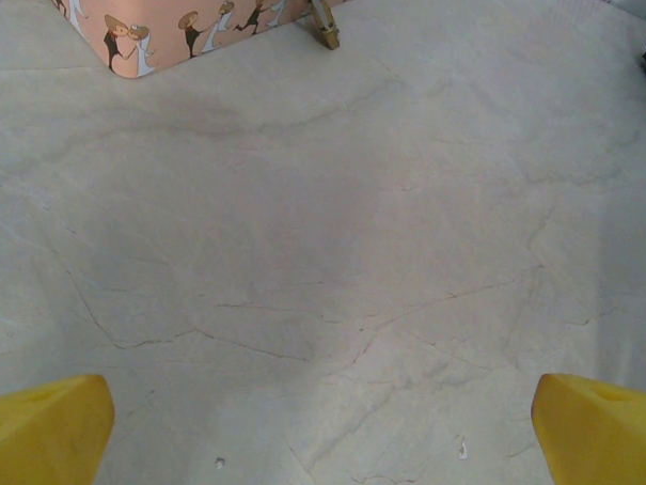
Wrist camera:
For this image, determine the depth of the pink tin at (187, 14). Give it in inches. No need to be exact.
9 in or so.

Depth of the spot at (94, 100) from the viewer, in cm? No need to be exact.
Somewhere near 23 cm.

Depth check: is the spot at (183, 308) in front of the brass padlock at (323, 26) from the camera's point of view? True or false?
true

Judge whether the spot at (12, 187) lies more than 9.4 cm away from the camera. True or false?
true

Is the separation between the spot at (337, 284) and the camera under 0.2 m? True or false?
false

